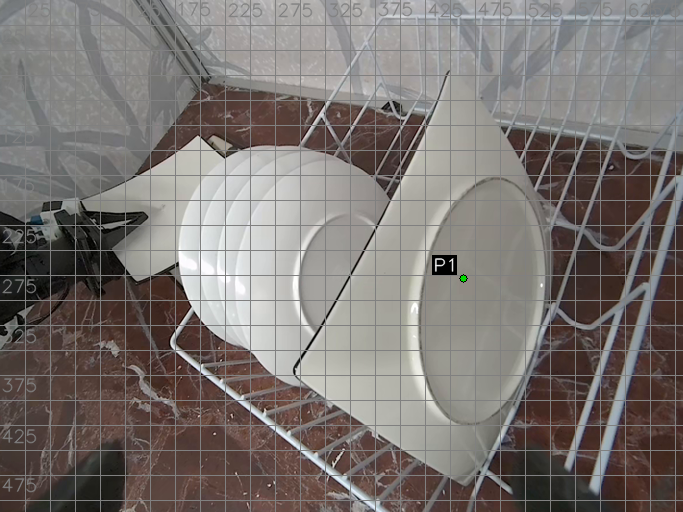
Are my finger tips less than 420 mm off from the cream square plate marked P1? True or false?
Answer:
true
